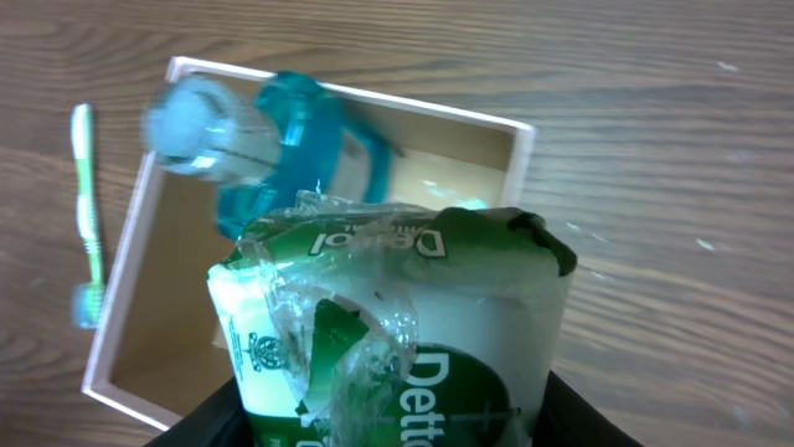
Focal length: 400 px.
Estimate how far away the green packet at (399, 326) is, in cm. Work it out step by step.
Actual span ≈ 5.3 cm
Edge pixels: (221, 326), (558, 326)
Apparent span = 558 - 221 = 337 px
Depth = focal length × actual span / apparent span = 400 × 5.3 / 337 = 6.3 cm
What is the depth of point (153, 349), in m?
0.248
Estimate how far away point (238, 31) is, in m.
0.326
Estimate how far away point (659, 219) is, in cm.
24.8
